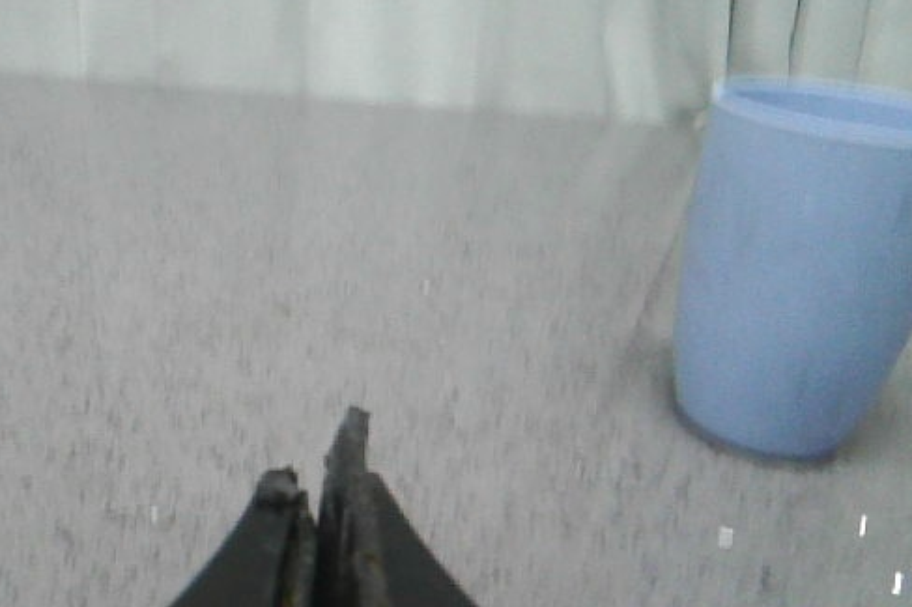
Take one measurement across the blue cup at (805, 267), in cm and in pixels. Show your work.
True span ≈ 12.5 cm
Endpoints: (784, 456), (826, 85)
Span in the image = √((826 − 784)² + (456 − 85)²) = 373 px
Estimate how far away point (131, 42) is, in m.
0.751
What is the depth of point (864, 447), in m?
0.313
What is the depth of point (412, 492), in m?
0.268
